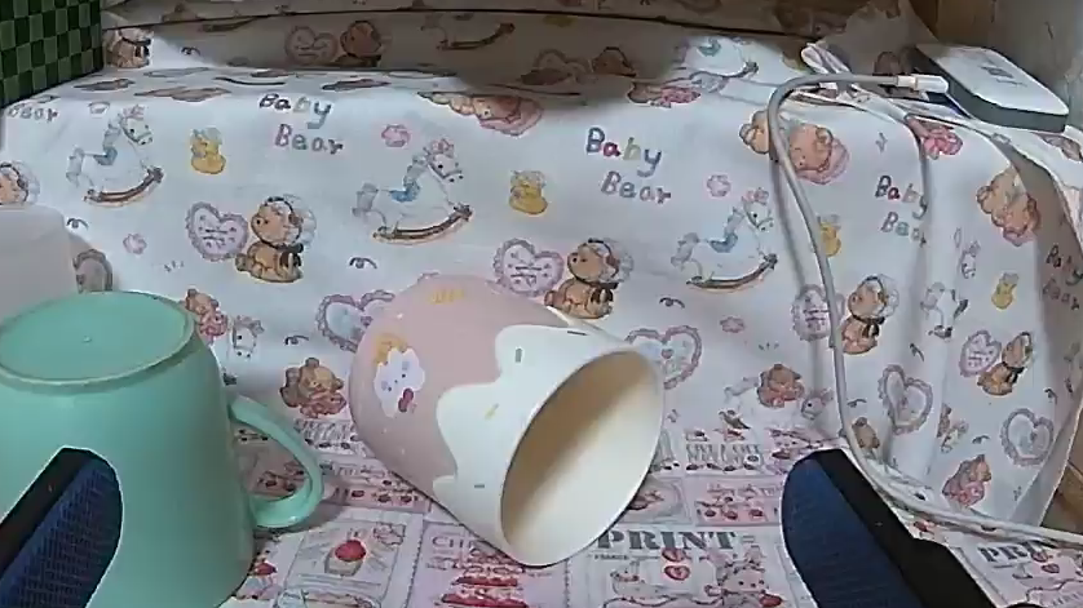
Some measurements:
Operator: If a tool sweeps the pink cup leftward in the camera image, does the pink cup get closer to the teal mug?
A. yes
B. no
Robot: A.
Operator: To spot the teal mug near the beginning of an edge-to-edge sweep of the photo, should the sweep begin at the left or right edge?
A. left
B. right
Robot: A.
